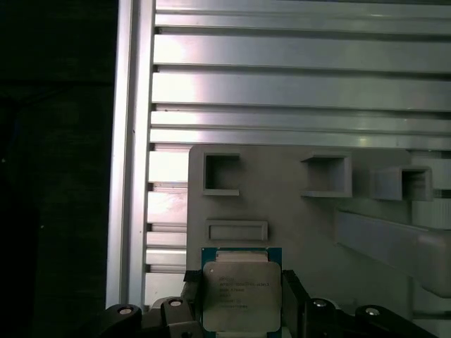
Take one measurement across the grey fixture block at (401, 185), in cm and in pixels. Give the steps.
Real size ≈ 2.9 cm
Endpoints: (401, 165), (401, 200)
Size in the image = 200 − 165 = 35 px
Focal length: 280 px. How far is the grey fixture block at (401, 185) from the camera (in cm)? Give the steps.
Distance from the camera = focal length × real size / size in the image = 280 × 2.9 / 35 = 23.2 cm
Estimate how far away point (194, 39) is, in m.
0.283
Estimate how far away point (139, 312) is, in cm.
10.6
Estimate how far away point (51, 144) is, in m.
1.114
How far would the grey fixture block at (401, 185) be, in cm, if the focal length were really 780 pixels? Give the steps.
Distance from the camera = focal length × real size / size in the image = 780 × 2.9 / 35 = 64.6 cm
